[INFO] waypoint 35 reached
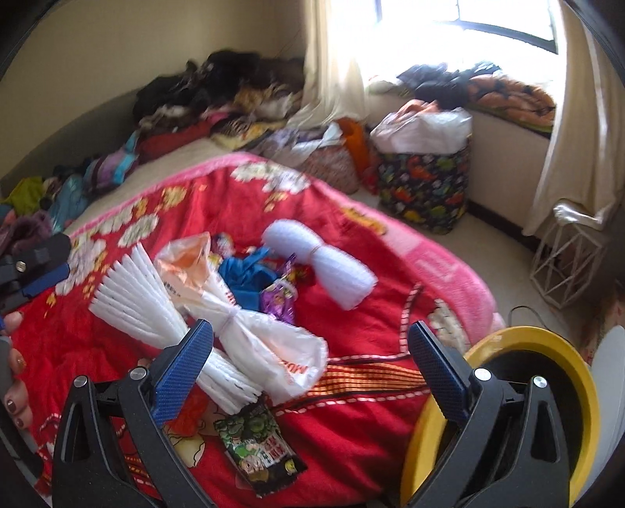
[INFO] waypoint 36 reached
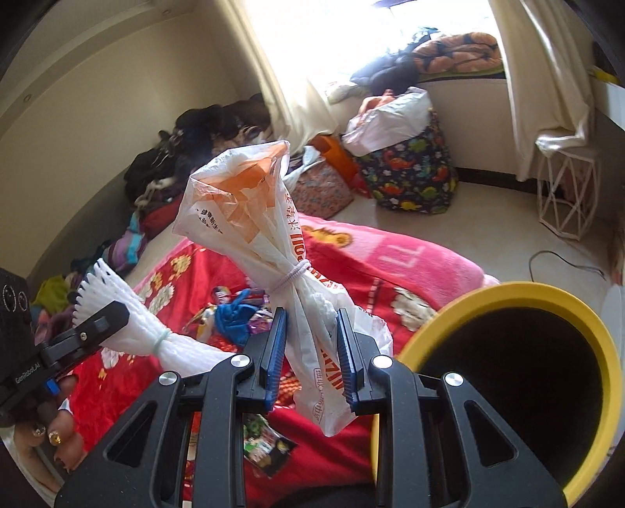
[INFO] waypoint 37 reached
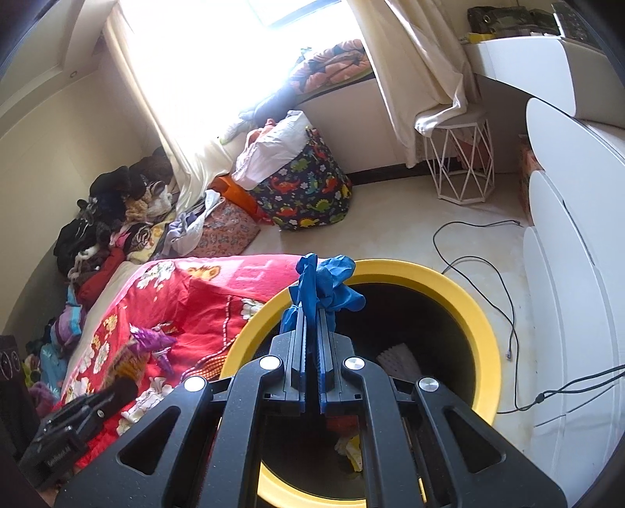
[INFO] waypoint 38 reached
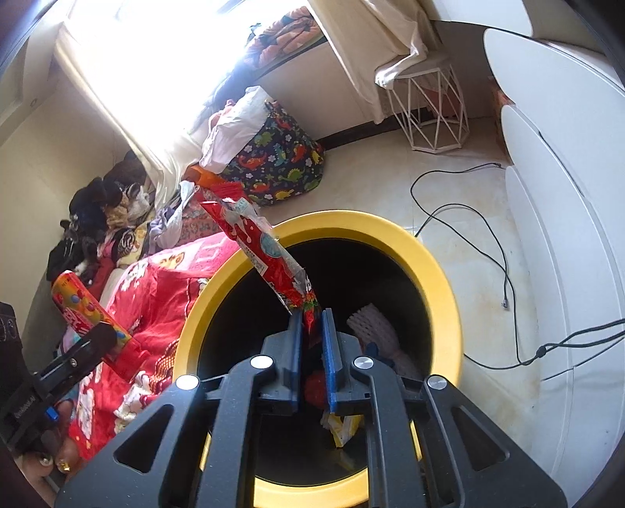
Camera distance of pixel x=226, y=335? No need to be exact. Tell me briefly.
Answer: About 26 centimeters from the camera.
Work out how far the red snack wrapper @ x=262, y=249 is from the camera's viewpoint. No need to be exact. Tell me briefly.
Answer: Somewhere near 12 centimeters.
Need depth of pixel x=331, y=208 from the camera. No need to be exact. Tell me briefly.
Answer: Depth: 112 centimeters.
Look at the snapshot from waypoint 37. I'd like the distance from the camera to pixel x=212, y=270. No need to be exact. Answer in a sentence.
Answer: It's about 47 centimeters away.
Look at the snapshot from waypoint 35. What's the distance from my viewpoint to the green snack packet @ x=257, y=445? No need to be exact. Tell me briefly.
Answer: Approximately 13 centimeters.
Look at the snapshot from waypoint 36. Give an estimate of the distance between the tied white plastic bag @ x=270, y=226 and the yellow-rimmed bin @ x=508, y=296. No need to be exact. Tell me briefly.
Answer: Roughly 25 centimeters in a straight line.
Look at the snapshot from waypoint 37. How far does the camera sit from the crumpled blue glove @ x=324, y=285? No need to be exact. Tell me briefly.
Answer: Roughly 12 centimeters.
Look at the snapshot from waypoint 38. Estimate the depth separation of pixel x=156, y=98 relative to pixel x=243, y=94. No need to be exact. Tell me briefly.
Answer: by 20 centimeters
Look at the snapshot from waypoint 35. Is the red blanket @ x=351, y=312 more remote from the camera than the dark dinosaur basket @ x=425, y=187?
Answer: no
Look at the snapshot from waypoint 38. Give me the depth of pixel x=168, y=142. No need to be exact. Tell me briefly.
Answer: Somewhere near 144 centimeters.
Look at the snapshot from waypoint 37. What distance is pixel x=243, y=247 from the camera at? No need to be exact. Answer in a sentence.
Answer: The depth is 157 centimeters.
